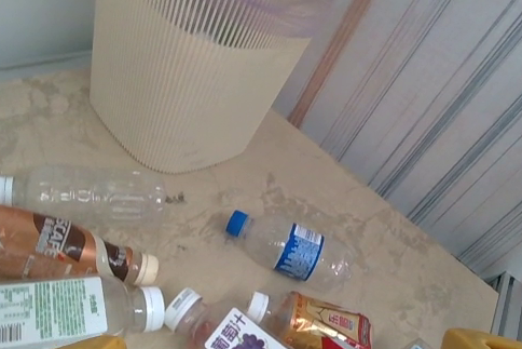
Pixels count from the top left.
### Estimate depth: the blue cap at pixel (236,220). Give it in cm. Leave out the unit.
50.1

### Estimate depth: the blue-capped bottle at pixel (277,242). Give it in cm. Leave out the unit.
48.9

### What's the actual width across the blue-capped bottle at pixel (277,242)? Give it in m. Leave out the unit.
0.061

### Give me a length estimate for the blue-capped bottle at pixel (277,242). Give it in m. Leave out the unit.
0.156

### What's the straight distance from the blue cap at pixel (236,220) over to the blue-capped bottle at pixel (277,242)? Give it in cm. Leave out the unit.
5.6

